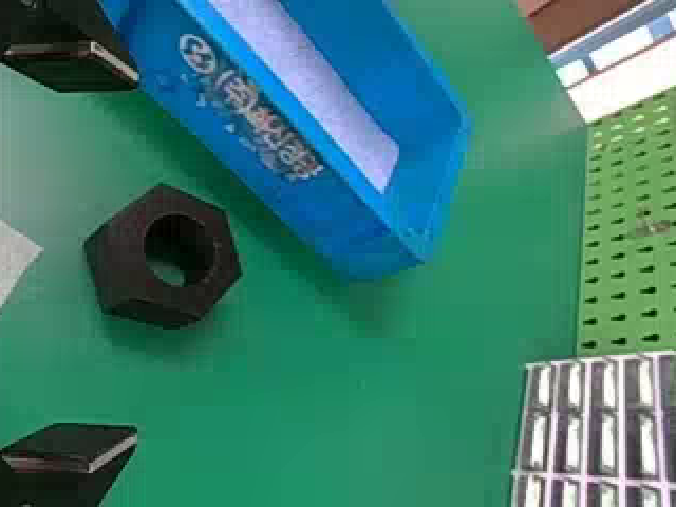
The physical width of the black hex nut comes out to 9.9cm.
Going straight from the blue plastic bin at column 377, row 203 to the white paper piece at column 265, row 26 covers 24.2cm.
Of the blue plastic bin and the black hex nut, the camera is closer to the black hex nut.
